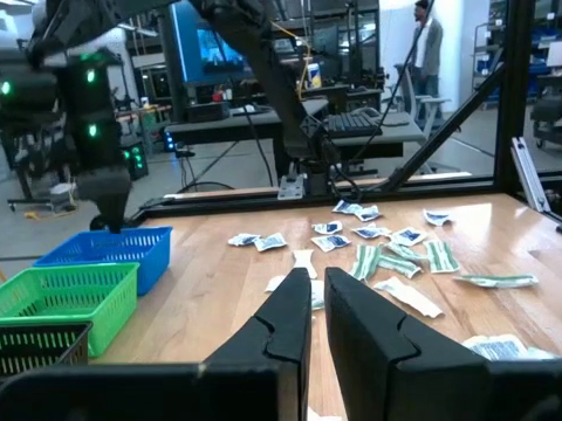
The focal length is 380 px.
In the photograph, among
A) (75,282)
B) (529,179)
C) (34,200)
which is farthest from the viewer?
(34,200)

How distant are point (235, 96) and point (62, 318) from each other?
109.2cm

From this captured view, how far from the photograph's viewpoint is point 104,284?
0.456m

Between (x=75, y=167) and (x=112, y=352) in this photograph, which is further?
(x=75, y=167)

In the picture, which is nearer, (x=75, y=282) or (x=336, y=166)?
(x=75, y=282)

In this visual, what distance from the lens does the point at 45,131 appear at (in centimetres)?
40.8

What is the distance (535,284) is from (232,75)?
1.174 metres

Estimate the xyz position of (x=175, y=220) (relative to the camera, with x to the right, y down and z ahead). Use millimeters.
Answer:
(-214, 20, 766)

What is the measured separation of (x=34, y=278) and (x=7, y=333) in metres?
0.135

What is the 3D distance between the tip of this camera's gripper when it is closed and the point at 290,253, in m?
0.460

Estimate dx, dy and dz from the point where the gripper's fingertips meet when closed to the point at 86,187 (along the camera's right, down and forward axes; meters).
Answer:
(-0.224, -0.045, 0.306)

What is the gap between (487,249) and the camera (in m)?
0.515

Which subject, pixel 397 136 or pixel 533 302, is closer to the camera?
pixel 533 302

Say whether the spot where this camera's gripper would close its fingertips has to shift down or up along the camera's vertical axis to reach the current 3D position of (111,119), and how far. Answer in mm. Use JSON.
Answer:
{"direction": "up", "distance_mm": 126}

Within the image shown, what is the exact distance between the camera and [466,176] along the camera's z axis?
79.0 cm

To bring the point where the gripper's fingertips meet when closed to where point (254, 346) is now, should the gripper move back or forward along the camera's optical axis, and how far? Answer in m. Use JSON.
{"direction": "back", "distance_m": 0.048}

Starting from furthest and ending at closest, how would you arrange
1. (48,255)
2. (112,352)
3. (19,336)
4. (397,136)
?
1. (397,136)
2. (48,255)
3. (112,352)
4. (19,336)

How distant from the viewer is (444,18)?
3644mm

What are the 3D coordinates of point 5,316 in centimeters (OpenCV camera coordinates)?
(-30.9, 11.9, 41.7)

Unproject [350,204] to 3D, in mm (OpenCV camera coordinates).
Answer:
(136, -12, 744)

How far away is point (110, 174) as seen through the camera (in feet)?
1.389

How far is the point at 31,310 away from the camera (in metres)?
0.454

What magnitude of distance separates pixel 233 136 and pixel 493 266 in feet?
2.905

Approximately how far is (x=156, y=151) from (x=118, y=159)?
13.731ft

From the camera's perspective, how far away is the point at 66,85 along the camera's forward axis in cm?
40.8

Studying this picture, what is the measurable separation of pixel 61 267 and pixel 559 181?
794 mm

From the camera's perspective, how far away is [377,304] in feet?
0.257
